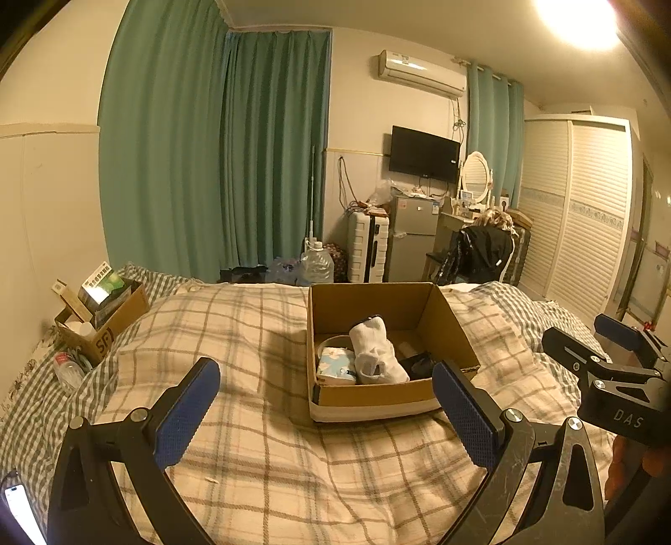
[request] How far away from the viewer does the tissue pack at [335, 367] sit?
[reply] 328 millimetres or so.
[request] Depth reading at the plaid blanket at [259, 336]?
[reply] It's roughly 397 millimetres from the lens.
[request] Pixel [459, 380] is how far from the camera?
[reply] 83 millimetres or so.
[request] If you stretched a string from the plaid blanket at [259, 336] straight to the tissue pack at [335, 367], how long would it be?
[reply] About 140 millimetres, straight-line.
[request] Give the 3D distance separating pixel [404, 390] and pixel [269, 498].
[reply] About 187 millimetres.
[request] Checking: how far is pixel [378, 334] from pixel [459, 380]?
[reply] Looks like 280 millimetres.
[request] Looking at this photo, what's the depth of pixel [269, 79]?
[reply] 1719 millimetres from the camera.
